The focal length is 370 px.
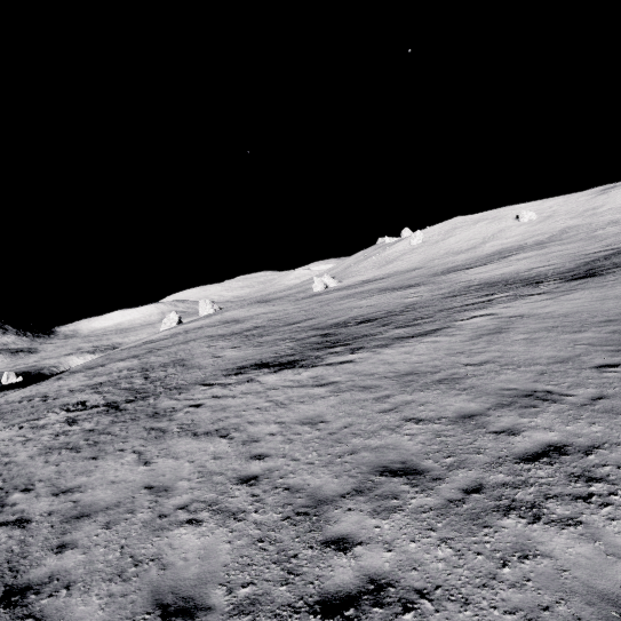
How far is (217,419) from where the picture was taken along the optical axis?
1328cm

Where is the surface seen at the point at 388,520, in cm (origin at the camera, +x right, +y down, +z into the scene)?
(125, 333, 591)

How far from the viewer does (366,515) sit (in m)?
6.18

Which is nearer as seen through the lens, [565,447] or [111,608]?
[111,608]

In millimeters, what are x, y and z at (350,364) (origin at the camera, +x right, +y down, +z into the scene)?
(1784, 2337, 16031)

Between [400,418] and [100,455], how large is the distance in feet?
32.6

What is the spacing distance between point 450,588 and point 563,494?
2362 millimetres

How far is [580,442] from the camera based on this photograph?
6.49 m

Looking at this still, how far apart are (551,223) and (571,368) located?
222 ft

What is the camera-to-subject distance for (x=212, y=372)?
73.7 feet

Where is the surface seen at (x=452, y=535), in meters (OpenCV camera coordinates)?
(2.03, 3.19, 5.25)

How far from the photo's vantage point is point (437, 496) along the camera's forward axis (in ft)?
20.1

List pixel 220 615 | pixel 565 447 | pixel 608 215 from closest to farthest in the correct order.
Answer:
pixel 220 615 → pixel 565 447 → pixel 608 215

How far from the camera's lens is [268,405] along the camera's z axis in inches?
525

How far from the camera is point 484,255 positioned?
55638mm

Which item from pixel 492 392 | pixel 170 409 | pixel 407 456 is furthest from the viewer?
pixel 170 409

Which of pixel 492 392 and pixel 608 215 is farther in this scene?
pixel 608 215

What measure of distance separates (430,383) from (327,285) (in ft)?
218

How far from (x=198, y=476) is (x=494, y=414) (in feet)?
23.6

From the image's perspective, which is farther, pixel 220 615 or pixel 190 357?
pixel 190 357

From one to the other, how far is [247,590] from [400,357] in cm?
1091

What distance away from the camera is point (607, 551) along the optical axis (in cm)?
434

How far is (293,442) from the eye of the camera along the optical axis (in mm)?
9756
